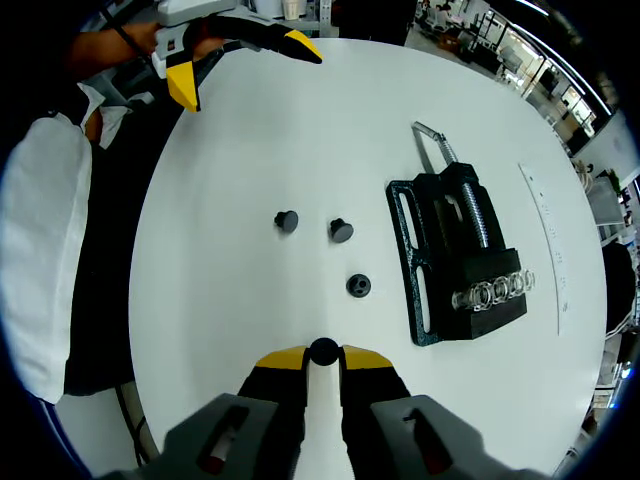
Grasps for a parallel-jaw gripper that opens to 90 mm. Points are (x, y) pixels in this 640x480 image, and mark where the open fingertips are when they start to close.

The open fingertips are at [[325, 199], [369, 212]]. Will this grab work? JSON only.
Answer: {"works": false, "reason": "misses"}

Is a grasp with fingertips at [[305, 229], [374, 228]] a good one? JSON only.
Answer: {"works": true}

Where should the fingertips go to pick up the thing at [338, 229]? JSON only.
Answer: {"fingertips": [[317, 225], [363, 237]]}

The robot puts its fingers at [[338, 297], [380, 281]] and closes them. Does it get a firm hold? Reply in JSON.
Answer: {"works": true}

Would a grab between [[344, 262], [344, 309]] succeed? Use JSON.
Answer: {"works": false, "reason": "slips"}

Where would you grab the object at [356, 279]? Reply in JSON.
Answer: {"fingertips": [[332, 282], [383, 288]]}

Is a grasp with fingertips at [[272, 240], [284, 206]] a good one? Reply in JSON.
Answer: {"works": true}

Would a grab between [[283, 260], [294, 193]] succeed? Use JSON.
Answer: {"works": true}

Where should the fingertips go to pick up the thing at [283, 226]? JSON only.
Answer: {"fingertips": [[279, 251], [293, 200]]}

